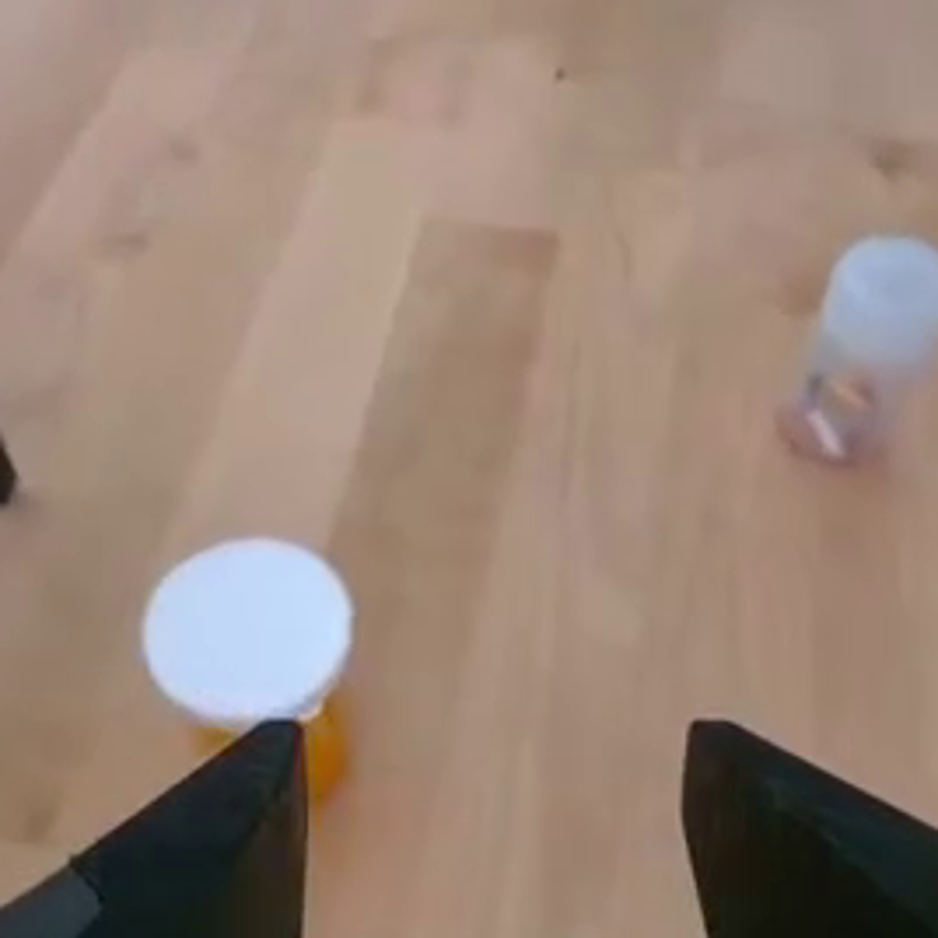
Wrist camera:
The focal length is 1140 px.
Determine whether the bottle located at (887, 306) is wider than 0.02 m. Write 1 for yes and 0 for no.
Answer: 1
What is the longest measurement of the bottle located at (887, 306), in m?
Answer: I'd say 0.066 m.
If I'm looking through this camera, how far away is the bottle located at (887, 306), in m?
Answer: Estimated at 0.302 m.
